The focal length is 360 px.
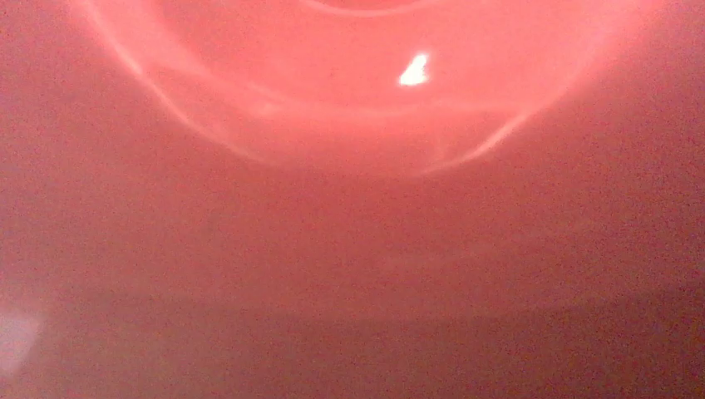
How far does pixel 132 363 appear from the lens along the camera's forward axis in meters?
0.025

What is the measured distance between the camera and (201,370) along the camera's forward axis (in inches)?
0.99

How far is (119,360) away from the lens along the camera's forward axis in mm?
25

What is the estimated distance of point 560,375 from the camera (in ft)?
0.075

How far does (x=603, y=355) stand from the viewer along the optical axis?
2.3 centimetres

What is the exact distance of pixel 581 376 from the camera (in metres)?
0.022

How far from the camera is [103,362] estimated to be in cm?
2.5

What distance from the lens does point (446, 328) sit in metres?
0.026

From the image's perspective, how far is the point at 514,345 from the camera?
0.024 m
